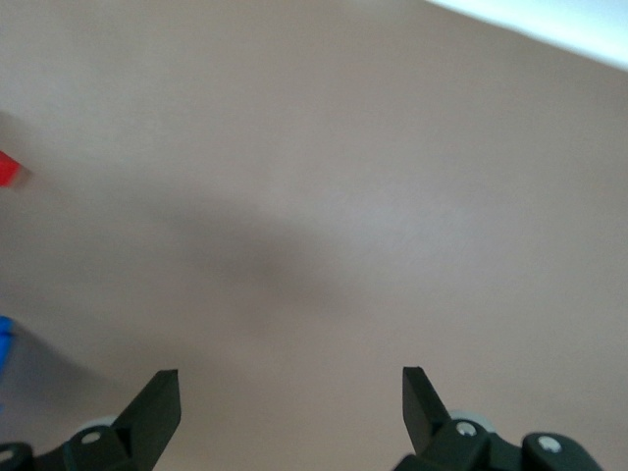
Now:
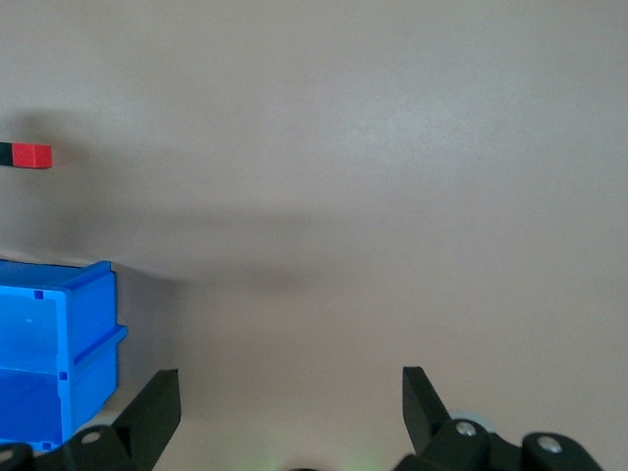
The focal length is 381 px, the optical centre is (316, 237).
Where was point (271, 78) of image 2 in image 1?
[274, 178]
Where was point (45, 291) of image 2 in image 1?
out of view
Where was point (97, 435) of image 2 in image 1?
on the gripper
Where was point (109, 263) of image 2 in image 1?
[7, 320]
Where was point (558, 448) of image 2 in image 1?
on the gripper
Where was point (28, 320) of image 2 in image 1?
out of view
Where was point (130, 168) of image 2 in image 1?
[76, 219]
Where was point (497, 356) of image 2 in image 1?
out of view
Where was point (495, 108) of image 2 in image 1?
[515, 296]
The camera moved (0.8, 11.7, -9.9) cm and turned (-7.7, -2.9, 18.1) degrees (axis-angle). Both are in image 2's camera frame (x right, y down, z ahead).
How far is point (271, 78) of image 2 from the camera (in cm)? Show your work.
Same point in image 1: (274, 178)
Lens distortion: small
Corrected for the turn = (274, 178) rotated by (7.7, 2.9, -18.1) degrees = (268, 139)
Parallax in y = 139 - 78 = 61 px
Pixels from centre = 139 - 237 = -98 px
Depth = (focal length × move down - pixels from centre × move ahead) / parallax = (381 × 11.7 - (-98) × (-9.9)) / 61 = (4457.7 - 970.2) / 61 = 3487.5 / 61 = 57.2 cm
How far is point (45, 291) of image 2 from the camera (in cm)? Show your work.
Same point in image 1: out of view, so can't triangulate
Depth by eye ≈ 50.1 cm
